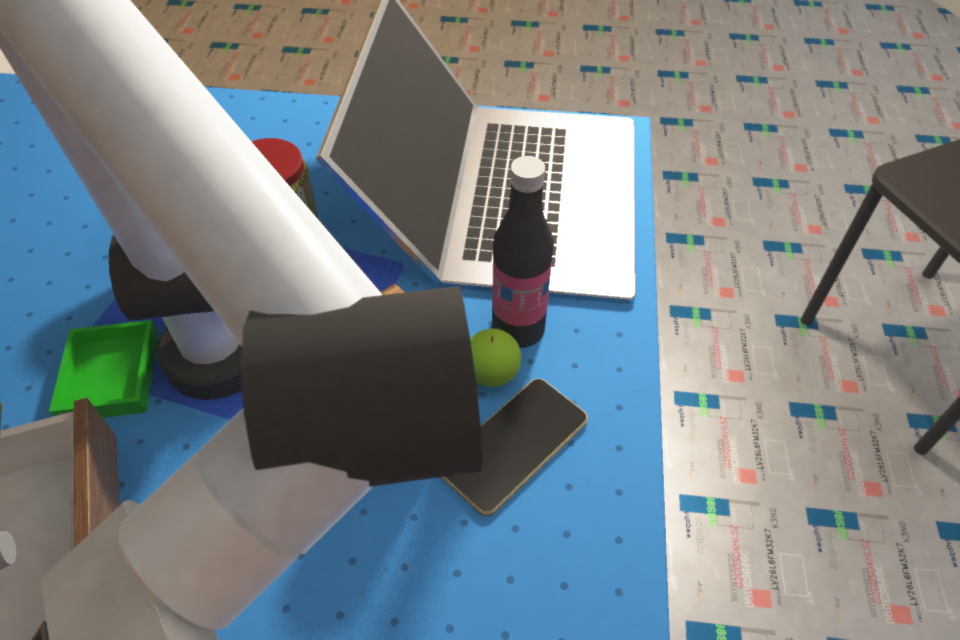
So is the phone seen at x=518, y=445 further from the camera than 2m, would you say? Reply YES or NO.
NO
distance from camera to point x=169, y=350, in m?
0.786
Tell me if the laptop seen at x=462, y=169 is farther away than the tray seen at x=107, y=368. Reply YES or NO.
YES
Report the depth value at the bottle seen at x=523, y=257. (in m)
0.719
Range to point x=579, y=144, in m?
1.030
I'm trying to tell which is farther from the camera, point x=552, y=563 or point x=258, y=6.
point x=258, y=6
